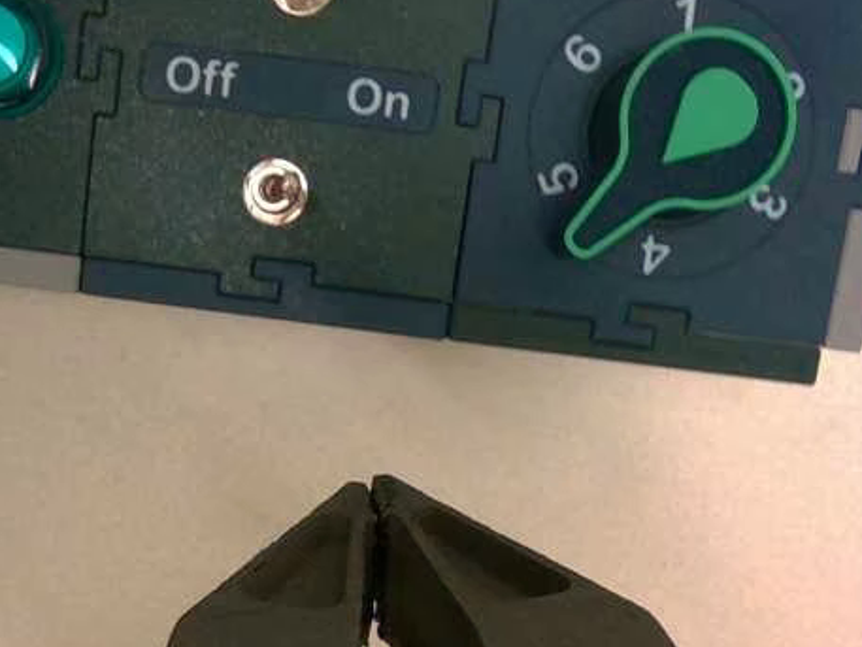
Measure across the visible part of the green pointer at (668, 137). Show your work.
Physical size ≈ 3.7 cm
Endpoints: (640, 63), (696, 209)
Apparent size = sqrt((696 - 640)^2 + (209 - 63)^2) = 156 px
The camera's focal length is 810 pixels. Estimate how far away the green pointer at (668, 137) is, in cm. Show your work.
Depth = focal length * physical size / apparent size = 810 * 3.7 / 156 = 19.2 cm
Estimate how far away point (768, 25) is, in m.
0.20
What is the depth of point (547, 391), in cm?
30.1
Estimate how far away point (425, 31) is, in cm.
20.6
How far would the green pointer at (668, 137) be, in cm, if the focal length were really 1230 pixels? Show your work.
Depth = focal length * physical size / apparent size = 1230 * 3.7 / 156 = 29.2 cm
